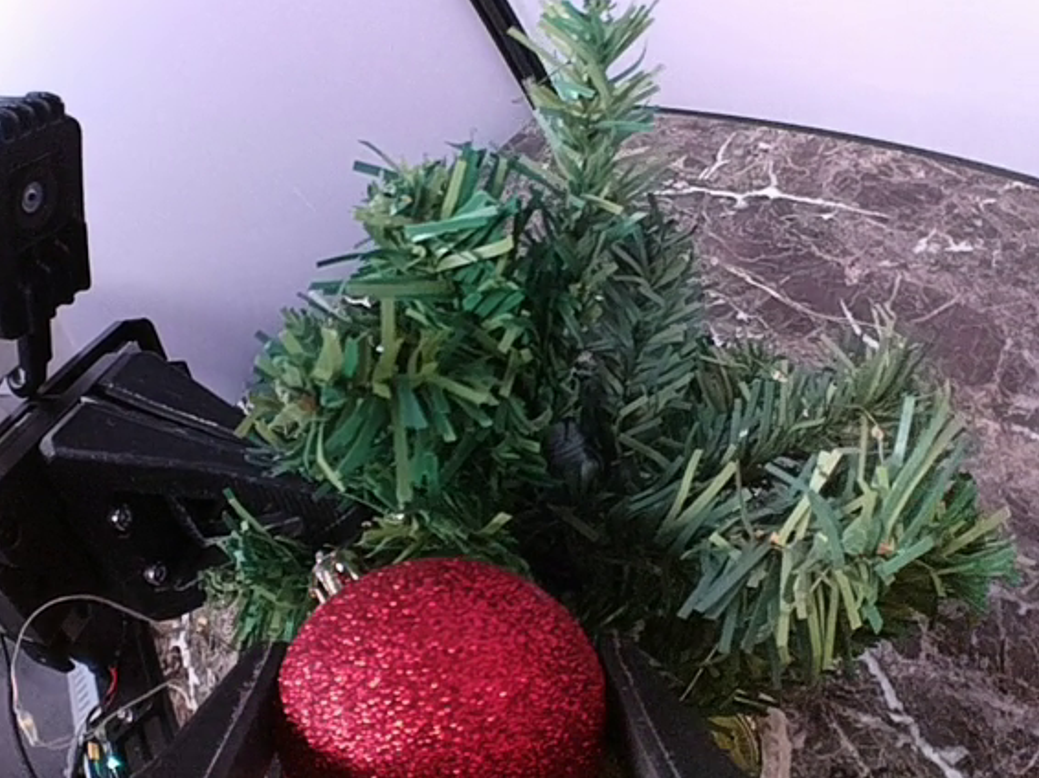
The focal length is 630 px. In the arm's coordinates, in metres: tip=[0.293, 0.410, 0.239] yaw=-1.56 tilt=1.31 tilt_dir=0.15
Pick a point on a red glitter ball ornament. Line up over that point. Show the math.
Red glitter ball ornament: at (441, 677)
Spot straight below the gripper: (440, 672)
Offset right in the picture ≈ 0.012 m
Offset up in the picture ≈ -0.008 m
Picture right, in the arm's axes = (cos(yaw), sin(yaw)) = (cos(-1.56), sin(-1.56)) = (0.011, -1.000)
Picture up, in the arm's axes = (-sin(yaw), cos(yaw)) = (1.000, 0.011)
Move = offset right × picture right + offset up × picture up = 0.012 × (0.011, -1.000) + (-0.008) × (1.000, 0.011) = (-0.008, -0.012) m
New position = tip + move = (0.293, 0.410) + (-0.008, -0.012) = (0.285, 0.398) m
Distance to move = √((-0.008)² + (-0.012)²) = 0.014 m
Already lined up (within 0.02 m)? 0.014 < 0.02, so yes
